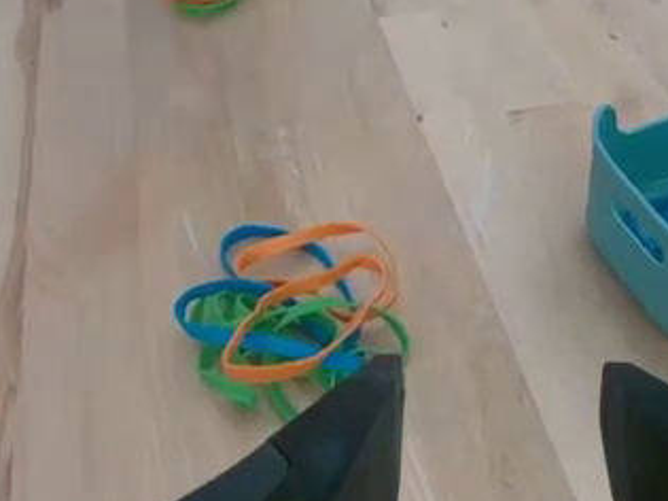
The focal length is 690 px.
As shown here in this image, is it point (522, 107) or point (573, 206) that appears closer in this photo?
point (573, 206)

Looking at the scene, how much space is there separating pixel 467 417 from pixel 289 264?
102 mm

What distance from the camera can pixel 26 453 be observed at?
0.261 metres

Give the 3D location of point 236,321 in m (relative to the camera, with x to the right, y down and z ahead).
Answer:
(-0.036, 0.027, 0.271)

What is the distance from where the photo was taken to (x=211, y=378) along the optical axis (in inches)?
10.33

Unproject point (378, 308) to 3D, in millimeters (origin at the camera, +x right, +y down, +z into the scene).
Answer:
(18, 23, 275)

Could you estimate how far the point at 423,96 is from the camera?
0.366m

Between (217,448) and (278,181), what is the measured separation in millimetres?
132

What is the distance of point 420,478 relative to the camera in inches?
9.48

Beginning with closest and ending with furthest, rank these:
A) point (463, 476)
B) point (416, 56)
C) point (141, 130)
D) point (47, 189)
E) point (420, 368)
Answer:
1. point (463, 476)
2. point (420, 368)
3. point (47, 189)
4. point (141, 130)
5. point (416, 56)

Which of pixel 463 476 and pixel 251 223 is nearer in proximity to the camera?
pixel 463 476

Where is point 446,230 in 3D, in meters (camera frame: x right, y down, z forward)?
(0.052, -0.009, 0.310)

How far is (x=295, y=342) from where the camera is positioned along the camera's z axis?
0.842 feet

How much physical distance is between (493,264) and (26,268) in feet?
0.651

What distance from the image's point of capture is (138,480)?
0.251 metres

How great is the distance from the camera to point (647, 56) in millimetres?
379

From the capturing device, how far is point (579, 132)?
0.343 metres

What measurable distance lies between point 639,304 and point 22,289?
258 millimetres

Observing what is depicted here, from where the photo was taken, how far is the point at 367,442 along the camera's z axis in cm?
7.5

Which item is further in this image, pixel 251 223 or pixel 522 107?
pixel 522 107

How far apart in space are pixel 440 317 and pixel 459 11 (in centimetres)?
21.9

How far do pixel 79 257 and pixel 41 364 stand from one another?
51mm

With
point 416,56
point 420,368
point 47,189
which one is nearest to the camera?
point 420,368
